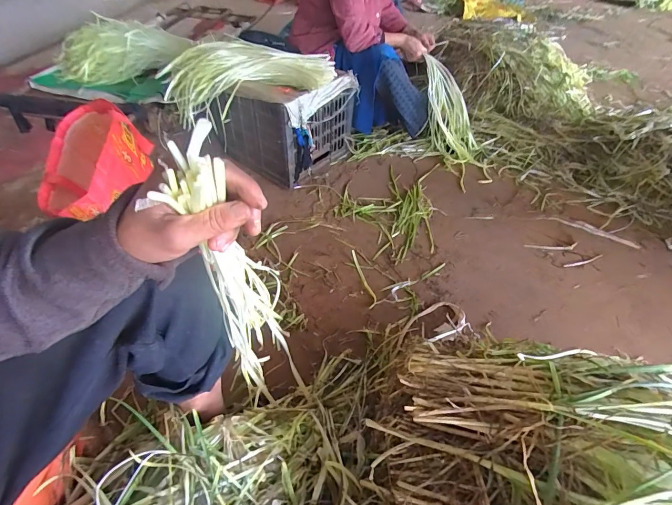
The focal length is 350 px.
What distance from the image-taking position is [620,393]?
45.0 cm

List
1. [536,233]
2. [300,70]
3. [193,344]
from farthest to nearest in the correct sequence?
[536,233] → [300,70] → [193,344]

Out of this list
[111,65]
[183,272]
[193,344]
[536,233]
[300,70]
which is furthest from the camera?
[111,65]

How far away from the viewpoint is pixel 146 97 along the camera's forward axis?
1.155 metres

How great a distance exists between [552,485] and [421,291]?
0.561m

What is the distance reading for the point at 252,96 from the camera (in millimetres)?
1050

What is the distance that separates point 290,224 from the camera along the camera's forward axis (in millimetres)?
1062

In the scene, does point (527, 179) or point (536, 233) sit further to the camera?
point (527, 179)

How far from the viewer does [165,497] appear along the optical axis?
1.428 feet

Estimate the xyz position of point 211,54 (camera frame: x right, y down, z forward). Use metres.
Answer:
(-0.349, -0.556, 0.993)

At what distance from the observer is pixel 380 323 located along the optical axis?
2.811 ft

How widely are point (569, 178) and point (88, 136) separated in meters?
1.508

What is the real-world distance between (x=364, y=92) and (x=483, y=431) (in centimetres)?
110.0

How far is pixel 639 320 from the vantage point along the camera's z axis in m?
0.905

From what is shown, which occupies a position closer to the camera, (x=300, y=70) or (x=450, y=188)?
(x=300, y=70)

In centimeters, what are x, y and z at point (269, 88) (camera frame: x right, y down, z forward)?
(-19.4, -47.9, 103.2)

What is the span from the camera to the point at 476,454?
17.15 inches

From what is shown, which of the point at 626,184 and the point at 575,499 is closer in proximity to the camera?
the point at 575,499

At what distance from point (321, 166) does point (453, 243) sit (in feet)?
1.743

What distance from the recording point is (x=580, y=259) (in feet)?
3.415

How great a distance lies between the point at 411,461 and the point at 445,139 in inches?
46.20

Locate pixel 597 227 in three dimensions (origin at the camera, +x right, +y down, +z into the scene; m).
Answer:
(0.849, -0.081, 1.147)

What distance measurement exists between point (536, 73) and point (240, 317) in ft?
5.544
